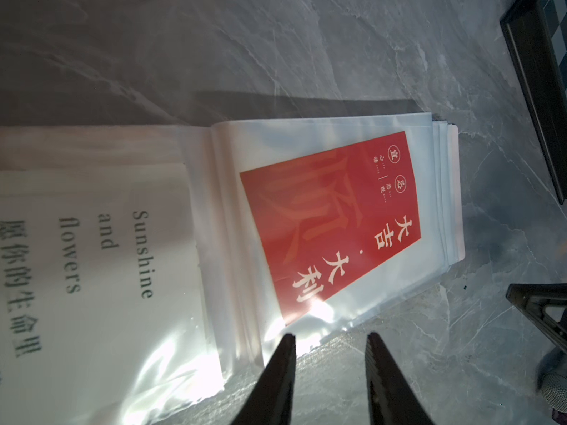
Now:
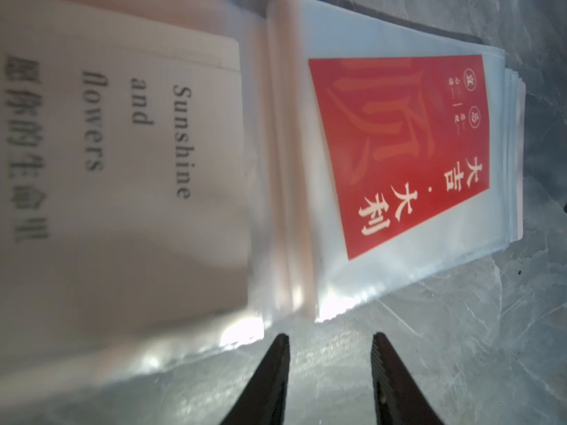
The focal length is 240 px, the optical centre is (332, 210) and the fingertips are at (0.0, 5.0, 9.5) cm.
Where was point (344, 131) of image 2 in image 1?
[275, 224]
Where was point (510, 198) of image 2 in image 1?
[448, 231]
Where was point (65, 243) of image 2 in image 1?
[55, 351]
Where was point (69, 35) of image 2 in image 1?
[46, 194]
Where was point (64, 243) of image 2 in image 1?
[54, 352]
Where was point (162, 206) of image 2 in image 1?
[130, 307]
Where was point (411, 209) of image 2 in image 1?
[344, 271]
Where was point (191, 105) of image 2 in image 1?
[149, 223]
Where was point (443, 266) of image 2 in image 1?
[386, 300]
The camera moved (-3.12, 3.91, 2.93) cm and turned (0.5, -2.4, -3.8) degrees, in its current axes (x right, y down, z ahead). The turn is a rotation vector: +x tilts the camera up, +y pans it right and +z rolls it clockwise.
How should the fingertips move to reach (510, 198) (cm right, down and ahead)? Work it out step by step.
Same point in image 1: (448, 231)
Lens distortion: small
With the camera's turn undone = (448, 231) rotated by (-0.5, 2.4, 3.8) degrees = (459, 242)
Shift in x = 459 − 510 = -51 px
Pixels from centre = 459 − 332 = 127 px
Depth = (focal length × move right − pixels from centre × move ahead) ÷ shift = (240 × (-3.12) − 127 × 2.93) ÷ (-51) = (-748.8 − 372.11) ÷ (-51) = -1120.91 ÷ (-51) = 22.0 cm
Right of the camera = (x − centre x) × depth ÷ focal length = (510 − 332) × 22.0 ÷ 240 = 16.3 cm
Down from the camera = (y − centre y) × depth ÷ focal length = (198 − 210) × 22.0 ÷ 240 = -1.1 cm
From the fingertips = (right, down, depth) − fingertips = (16.3, -1.1, 22.0) − (0.0, 5.0, 9.5) = (16.3, -6.1, 12.5) cm
Is that point where the fingertips would close? no
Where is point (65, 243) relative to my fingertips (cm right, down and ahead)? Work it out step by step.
Same point in image 1: (55, 351)
Lens distortion: small, but non-square pixels can throw off triangulation
Depth by eye ≈ 7.7 cm
Right of the camera = (x − centre x) × depth ÷ focal length = (65 − 332) × 7.7 ÷ 240 = -8.6 cm
Down from the camera = (y − centre y) × depth ÷ focal length = (243 − 210) × 7.7 ÷ 240 = 1.1 cm
From the fingertips = (right, down, depth) − fingertips = (-8.6, 1.1, 7.7) − (0.0, 5.0, 9.5) = (-8.6, -3.9, -1.8) cm
Is that point where the fingertips would close? no
